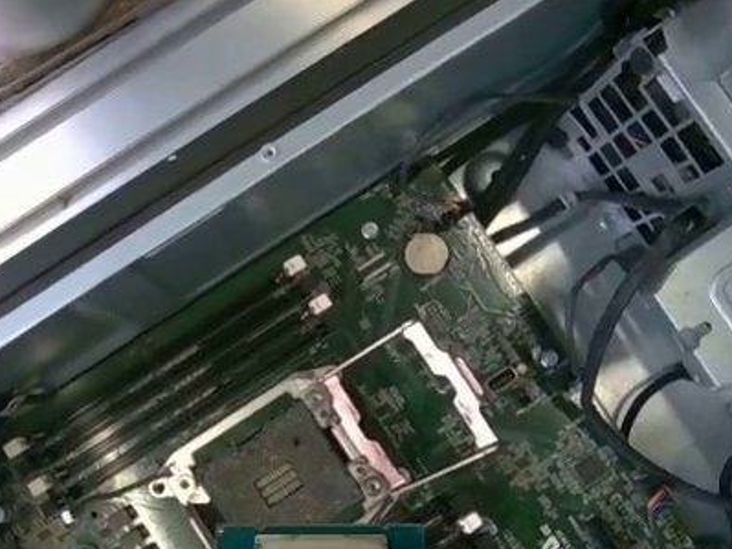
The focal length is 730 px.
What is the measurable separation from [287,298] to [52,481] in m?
0.132

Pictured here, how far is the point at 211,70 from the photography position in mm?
371

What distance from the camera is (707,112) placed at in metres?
0.281

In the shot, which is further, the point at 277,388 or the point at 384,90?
the point at 277,388

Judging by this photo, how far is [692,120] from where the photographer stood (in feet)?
0.944

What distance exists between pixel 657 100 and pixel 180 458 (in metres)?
0.245

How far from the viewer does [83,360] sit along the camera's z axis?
316 millimetres

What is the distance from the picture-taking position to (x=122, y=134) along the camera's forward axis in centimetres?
36.2

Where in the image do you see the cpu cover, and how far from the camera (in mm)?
[411,414], 333 mm

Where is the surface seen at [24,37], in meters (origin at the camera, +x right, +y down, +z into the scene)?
(-0.165, -0.115, 0.342)

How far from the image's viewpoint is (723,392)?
363 mm

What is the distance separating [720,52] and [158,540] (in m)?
0.298

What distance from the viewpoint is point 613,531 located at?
33.4 centimetres

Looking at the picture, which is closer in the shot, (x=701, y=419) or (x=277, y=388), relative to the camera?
(x=277, y=388)

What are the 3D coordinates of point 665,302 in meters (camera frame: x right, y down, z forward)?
(0.103, 0.010, 0.267)

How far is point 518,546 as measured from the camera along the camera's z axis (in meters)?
0.329

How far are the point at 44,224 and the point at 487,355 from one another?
0.224m

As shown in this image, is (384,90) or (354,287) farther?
(354,287)
